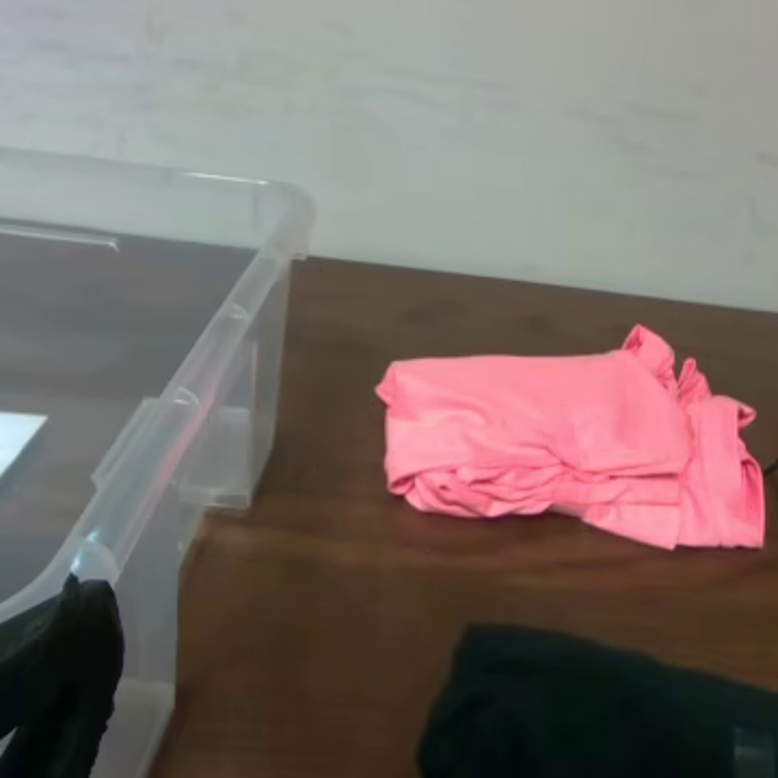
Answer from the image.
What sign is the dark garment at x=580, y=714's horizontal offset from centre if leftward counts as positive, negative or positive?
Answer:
negative
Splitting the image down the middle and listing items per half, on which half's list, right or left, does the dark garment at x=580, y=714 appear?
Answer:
right
